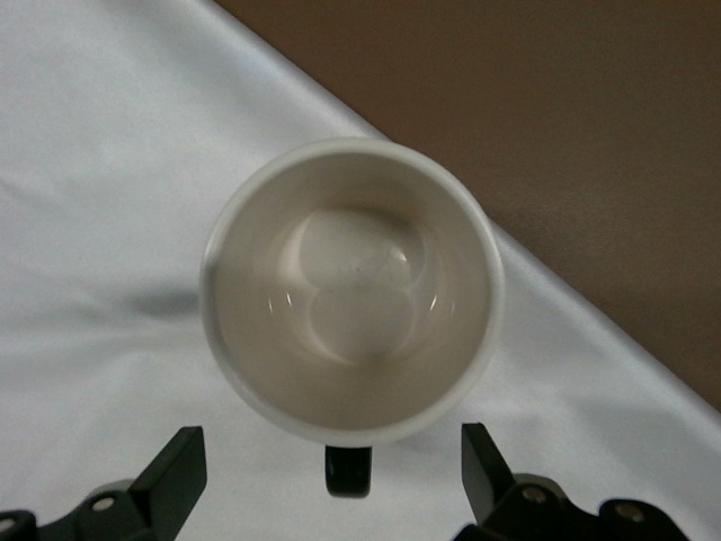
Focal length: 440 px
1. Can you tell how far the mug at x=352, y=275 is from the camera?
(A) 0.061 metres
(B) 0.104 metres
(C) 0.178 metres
C
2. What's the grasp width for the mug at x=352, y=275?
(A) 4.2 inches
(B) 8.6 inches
A
